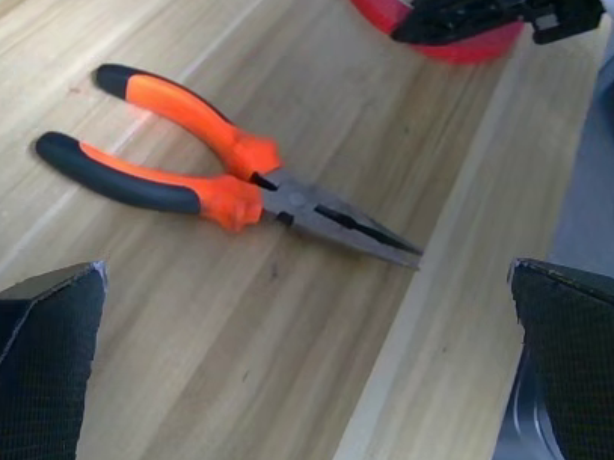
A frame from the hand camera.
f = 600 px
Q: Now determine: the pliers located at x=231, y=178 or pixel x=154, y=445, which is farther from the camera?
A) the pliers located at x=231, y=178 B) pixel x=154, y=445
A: A
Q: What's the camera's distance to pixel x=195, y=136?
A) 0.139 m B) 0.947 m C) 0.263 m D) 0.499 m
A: C
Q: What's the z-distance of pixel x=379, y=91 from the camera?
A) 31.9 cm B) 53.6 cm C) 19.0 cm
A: A
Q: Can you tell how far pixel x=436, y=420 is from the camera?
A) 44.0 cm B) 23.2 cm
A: B
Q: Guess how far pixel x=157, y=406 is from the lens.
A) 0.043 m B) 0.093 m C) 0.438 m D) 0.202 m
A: D
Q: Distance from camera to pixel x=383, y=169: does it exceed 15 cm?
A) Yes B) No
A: A
